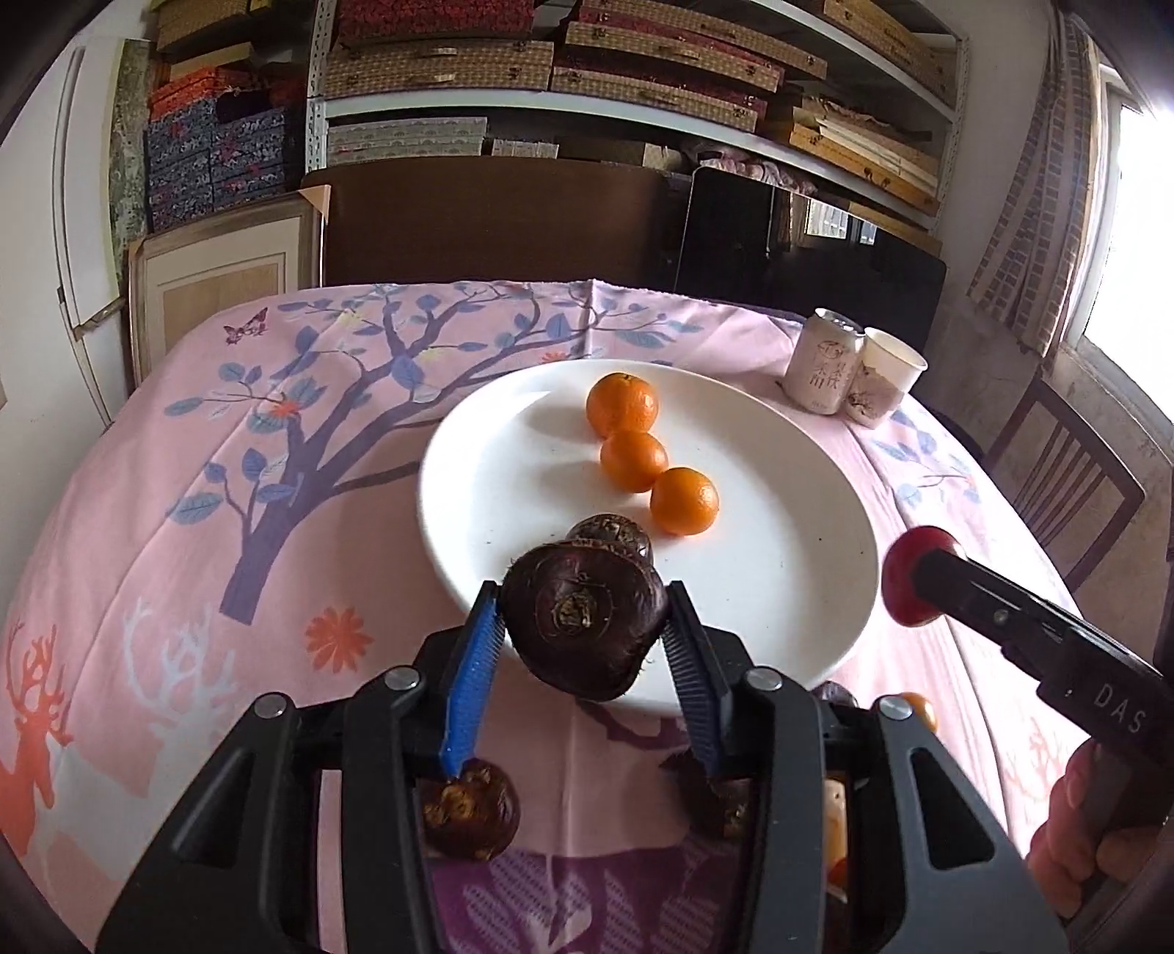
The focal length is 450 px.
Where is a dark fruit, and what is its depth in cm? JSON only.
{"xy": [585, 607], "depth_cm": 11.0}
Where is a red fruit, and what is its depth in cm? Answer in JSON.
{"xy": [907, 607], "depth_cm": 12.7}
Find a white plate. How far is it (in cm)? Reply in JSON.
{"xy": [784, 571], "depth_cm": 23.4}
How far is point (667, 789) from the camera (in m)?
0.148
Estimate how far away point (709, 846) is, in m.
0.129
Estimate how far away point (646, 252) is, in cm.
102.0
